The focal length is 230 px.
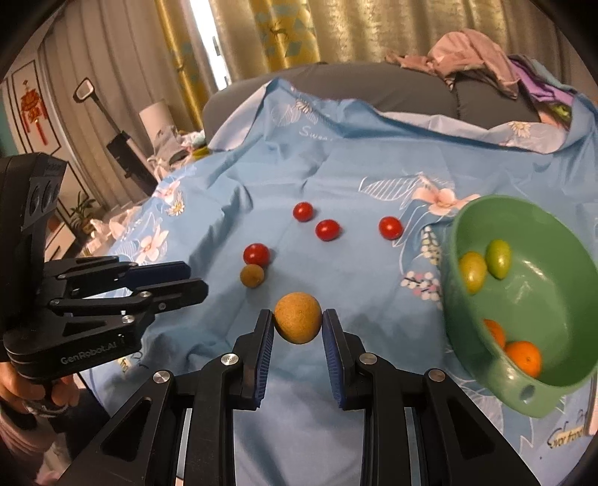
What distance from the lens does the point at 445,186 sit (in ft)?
0.94

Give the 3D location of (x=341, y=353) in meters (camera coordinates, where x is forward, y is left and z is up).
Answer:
(0.082, -0.017, -0.037)

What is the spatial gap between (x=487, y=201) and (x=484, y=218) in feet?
0.06

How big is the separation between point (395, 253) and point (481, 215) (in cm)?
11.0

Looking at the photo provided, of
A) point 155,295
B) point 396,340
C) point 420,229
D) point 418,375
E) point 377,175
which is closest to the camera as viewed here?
point 418,375

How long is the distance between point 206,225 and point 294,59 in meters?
0.90

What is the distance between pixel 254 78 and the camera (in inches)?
22.01

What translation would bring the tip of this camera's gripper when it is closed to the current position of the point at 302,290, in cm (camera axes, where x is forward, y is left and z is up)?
(11.0, -0.4, 0.1)

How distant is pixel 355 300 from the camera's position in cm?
21.6

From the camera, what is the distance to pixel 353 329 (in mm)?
195

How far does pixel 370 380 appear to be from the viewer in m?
0.07

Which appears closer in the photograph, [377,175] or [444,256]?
[444,256]

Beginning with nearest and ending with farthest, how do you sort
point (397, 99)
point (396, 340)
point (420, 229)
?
point (396, 340)
point (420, 229)
point (397, 99)

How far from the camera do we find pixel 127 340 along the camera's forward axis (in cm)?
7.9

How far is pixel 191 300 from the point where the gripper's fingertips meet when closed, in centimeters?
7.3

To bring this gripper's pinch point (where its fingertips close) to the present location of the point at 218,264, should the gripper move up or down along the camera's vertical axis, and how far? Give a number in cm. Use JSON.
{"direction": "up", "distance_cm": 2.6}

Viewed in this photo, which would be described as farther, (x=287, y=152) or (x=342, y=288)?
(x=287, y=152)

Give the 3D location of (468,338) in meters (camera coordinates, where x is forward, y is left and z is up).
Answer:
(0.116, -0.114, -0.055)

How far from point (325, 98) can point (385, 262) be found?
0.46 meters

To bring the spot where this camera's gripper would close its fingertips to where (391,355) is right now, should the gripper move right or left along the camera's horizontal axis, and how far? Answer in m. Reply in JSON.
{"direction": "right", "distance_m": 0.071}

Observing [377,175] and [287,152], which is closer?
[377,175]

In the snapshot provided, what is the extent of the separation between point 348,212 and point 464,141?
396 mm

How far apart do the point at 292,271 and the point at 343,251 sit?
0.206 feet

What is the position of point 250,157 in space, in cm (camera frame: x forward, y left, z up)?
(50.7, 11.3, 23.6)

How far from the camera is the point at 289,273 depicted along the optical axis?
0.26 meters

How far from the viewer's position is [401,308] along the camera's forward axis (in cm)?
18.0

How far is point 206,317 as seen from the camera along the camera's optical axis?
23.7cm
